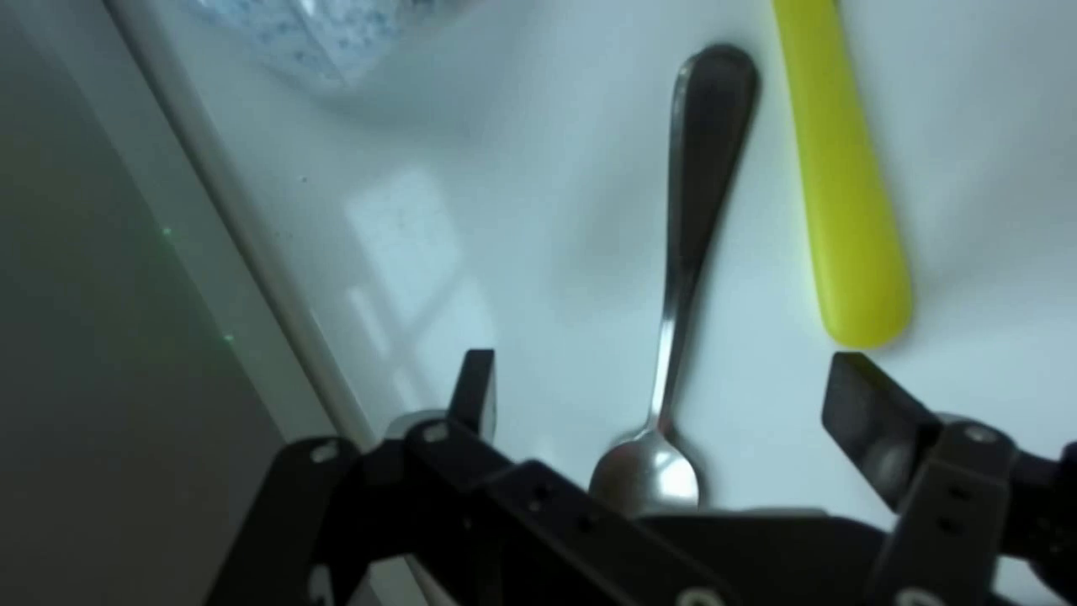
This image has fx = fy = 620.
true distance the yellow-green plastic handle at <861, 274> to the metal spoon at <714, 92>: 6.1 cm.
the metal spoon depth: 14.9 cm.
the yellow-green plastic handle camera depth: 16.0 cm.
